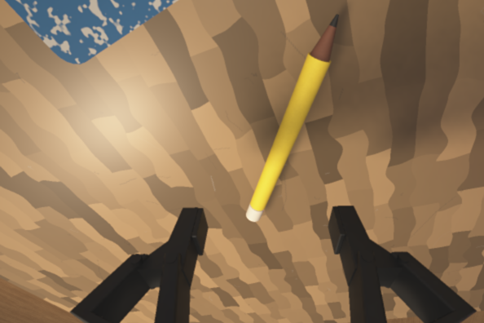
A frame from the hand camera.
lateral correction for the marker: Right.
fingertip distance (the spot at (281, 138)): 4.5 centimetres.
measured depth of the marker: 13.5 centimetres.
